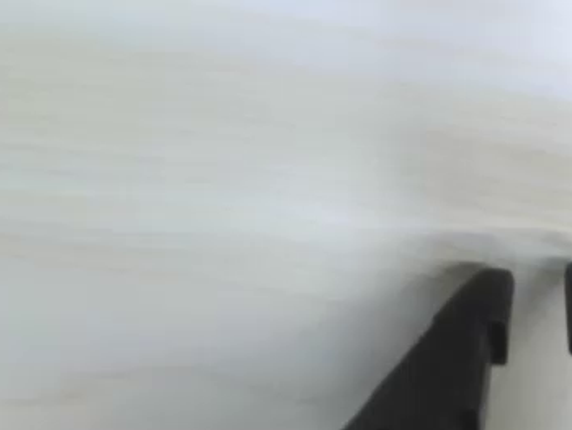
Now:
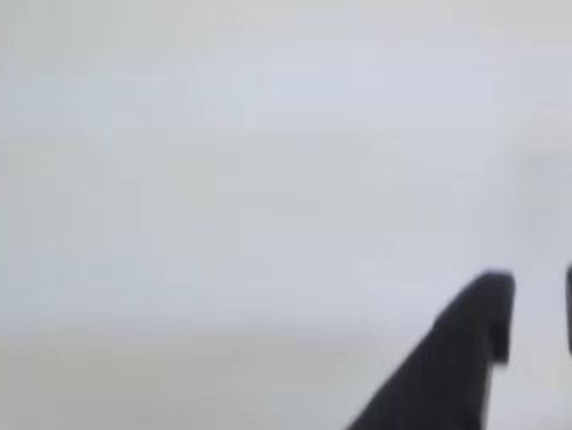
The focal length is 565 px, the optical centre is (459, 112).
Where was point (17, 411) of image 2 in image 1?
out of view
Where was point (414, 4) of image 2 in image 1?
out of view
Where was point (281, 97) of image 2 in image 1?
out of view
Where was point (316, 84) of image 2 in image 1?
out of view
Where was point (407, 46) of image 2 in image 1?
out of view
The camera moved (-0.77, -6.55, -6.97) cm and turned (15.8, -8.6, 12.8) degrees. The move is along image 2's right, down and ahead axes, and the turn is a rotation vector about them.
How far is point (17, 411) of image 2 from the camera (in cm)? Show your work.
In image 1: out of view, so can't triangulate
Depth ≈ 21.1 cm
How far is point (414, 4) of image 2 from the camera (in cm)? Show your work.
In image 1: out of view, so can't triangulate
Depth ≈ 22.3 cm
